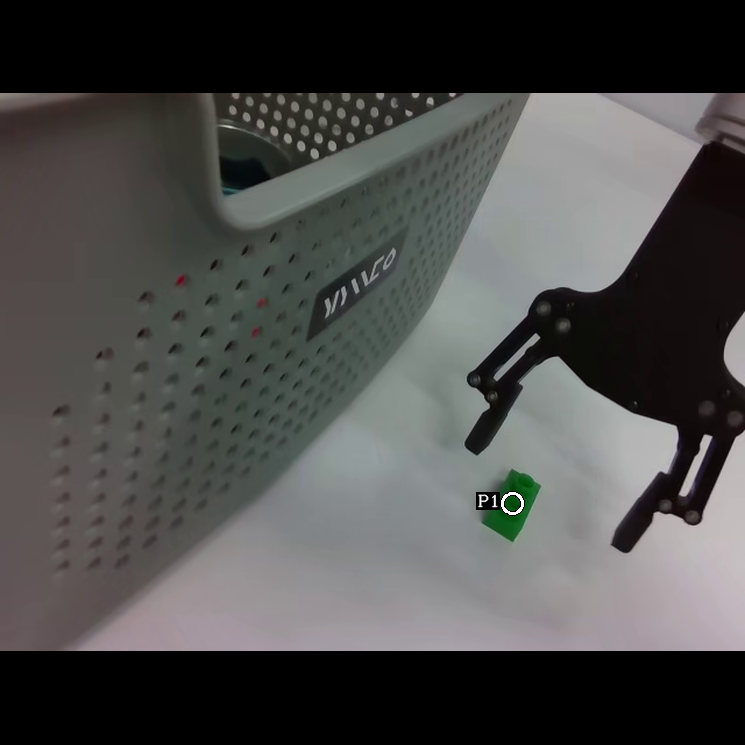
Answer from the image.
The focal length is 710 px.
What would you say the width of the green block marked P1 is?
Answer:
1.5cm
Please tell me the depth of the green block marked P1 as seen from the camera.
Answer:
30.9cm
